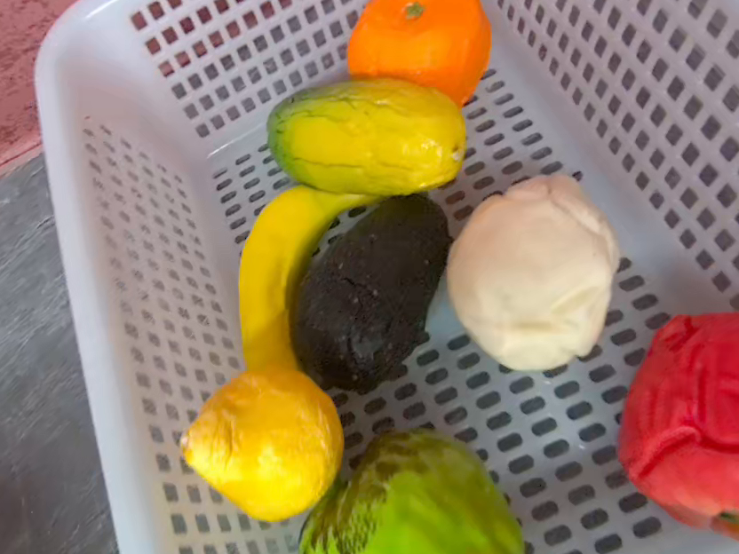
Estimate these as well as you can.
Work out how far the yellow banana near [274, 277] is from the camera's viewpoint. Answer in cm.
Depth: 28.6 centimetres.
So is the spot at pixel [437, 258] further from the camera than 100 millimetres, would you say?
Yes
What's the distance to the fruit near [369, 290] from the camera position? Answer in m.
0.254 metres from the camera.
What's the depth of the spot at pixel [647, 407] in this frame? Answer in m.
The spot at pixel [647, 407] sits about 0.221 metres away.
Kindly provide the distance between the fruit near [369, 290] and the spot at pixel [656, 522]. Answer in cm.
It comes to 14.1 centimetres.
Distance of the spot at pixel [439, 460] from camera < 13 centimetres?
No
